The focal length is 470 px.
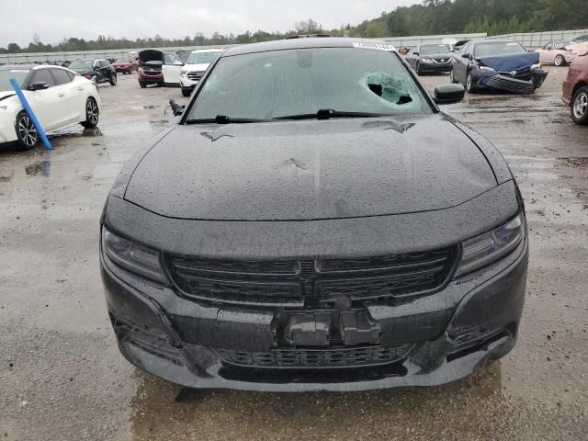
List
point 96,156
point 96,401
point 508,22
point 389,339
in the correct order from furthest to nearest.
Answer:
1. point 508,22
2. point 96,156
3. point 96,401
4. point 389,339

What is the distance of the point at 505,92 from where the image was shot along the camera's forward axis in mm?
13641

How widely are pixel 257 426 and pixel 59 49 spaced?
79.0 metres

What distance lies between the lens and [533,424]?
191cm

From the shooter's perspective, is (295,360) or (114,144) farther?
(114,144)

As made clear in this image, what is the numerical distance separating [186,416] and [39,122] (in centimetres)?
822

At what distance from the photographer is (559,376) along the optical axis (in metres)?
2.17

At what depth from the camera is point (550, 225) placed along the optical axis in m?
3.99

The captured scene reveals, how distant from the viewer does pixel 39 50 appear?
67.8 metres

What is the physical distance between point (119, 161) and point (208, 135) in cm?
503

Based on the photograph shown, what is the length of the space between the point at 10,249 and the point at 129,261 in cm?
283

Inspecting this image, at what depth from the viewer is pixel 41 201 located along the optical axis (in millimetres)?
5332

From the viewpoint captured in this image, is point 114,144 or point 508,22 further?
point 508,22

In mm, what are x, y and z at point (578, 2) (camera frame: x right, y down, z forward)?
(37444, -28733, 62094)

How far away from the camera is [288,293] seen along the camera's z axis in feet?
5.50

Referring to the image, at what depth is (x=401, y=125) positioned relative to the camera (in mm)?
2551

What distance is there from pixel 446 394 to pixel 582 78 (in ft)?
25.8

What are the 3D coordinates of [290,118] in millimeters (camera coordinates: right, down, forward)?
(-19, -590, 2738)

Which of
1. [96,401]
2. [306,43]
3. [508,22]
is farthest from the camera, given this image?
[508,22]

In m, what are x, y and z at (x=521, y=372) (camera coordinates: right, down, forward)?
(1.06, 0.71, 2.21)

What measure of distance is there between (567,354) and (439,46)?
23.6 meters

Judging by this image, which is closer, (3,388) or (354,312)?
(354,312)

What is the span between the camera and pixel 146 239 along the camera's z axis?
1752 mm
